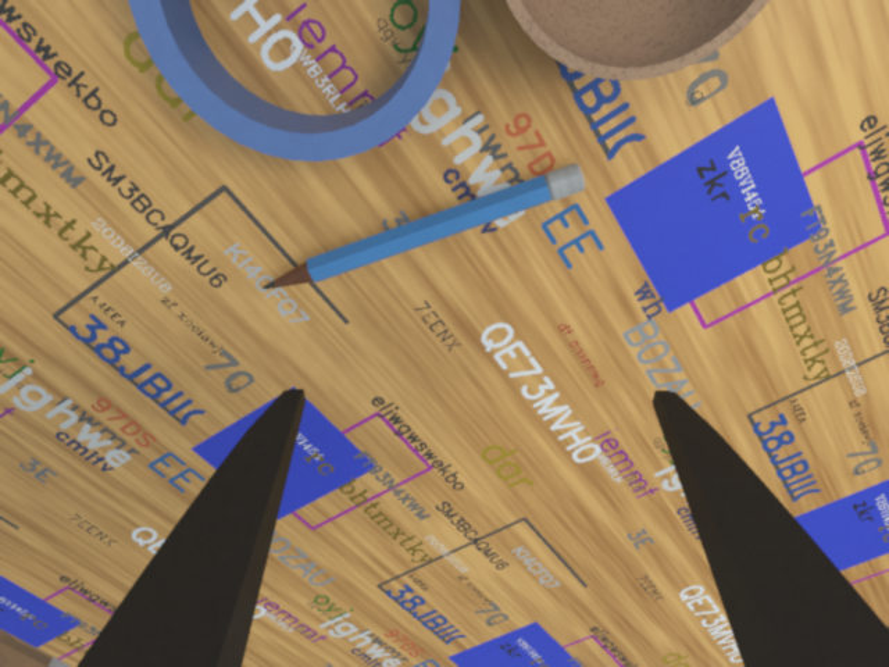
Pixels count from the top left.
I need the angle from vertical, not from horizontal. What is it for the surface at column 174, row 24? 1°
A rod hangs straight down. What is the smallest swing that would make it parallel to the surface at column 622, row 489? 90°
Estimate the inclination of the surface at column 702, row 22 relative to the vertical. 18°
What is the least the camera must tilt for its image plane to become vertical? 57°
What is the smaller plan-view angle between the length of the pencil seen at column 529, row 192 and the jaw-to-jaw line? 20°
